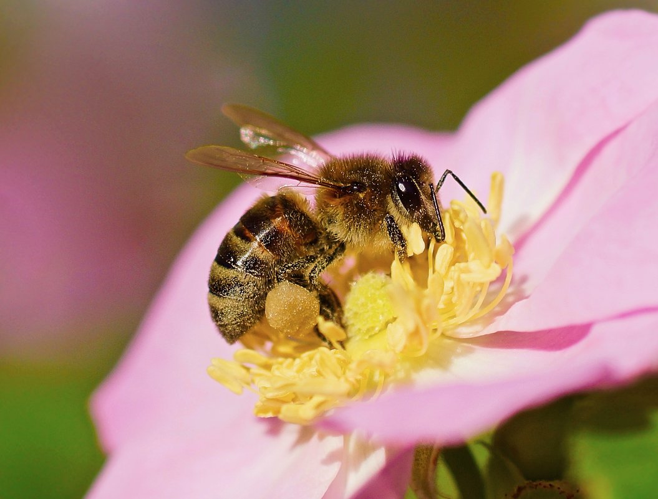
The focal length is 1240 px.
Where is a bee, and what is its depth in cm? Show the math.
Position in the image: (301, 228)
Edges: (212, 265), (449, 170)
Apparent span = √((449 − 212)² + (265 − 170)²) = 255 px
Actual span ≈ 1.1 cm
Distance = focal length × actual span / apparent span = 1240 × 1.1 / 255 = 5.3 cm
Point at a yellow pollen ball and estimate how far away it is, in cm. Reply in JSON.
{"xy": [291, 309], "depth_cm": 5.5}
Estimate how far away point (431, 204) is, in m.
0.056
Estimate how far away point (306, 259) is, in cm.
5.6
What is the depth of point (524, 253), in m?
0.059
